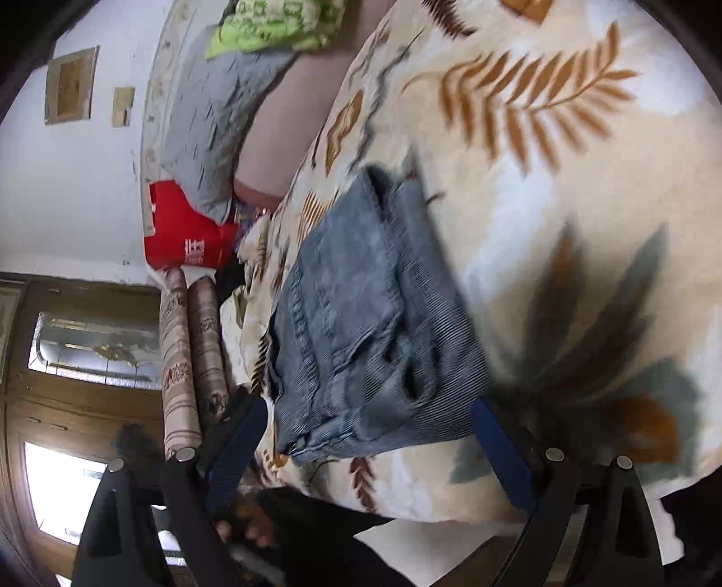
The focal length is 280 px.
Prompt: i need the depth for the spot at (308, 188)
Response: The spot at (308, 188) is at a depth of 470 mm.

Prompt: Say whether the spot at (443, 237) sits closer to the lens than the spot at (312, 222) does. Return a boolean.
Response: true

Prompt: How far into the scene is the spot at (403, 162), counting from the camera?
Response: From the viewpoint of this photo, the spot at (403, 162) is 220 mm away.

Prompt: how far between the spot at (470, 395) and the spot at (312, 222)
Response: The distance from the spot at (470, 395) to the spot at (312, 222) is 375 mm.

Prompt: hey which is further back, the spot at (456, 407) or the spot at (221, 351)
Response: Measured from the camera, the farther of the spot at (456, 407) and the spot at (221, 351) is the spot at (221, 351).

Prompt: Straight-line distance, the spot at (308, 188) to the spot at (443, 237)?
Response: The 3D distance between the spot at (308, 188) and the spot at (443, 237) comes to 386 mm.

